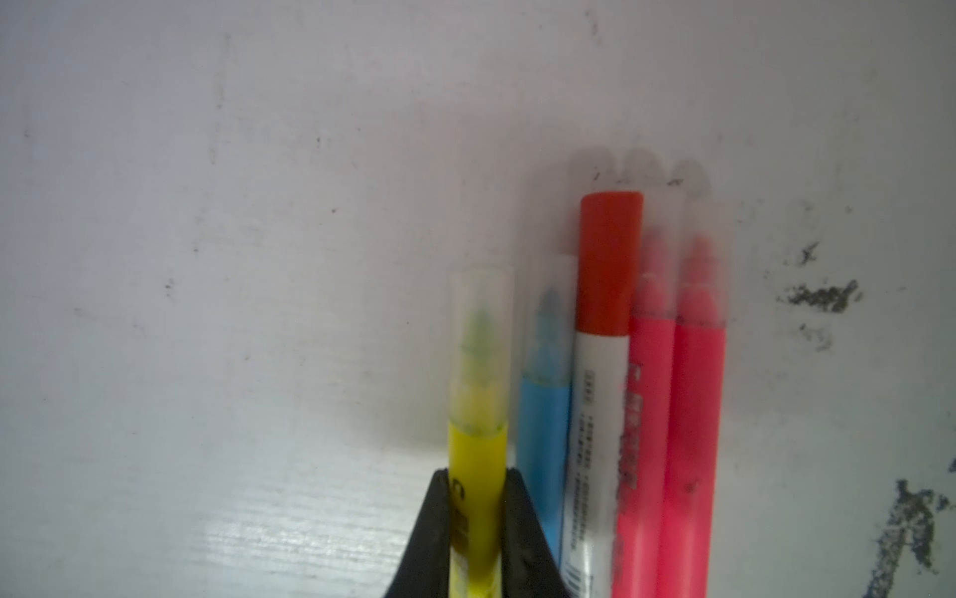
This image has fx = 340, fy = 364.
1. Which direction, left or right in the image, do you nudge the yellow pen @ (476, 563) to move it nearer the pink pen @ (695, 382)?
right
2. Exchanging the pink pen @ (695, 382) with the yellow pen @ (476, 563), does the yellow pen @ (476, 563) travel toward the image's left or right side?
right
3. If you index the photo as a matrix with rows counted from the top, does the blue pen @ (552, 277) sit in a later row than the pink pen @ (695, 382)?
no
4. Reading the image line by line, starting at the top like a page of text, which of the yellow pen @ (476, 563) or the red cap @ (612, 208) comes earlier?
the red cap
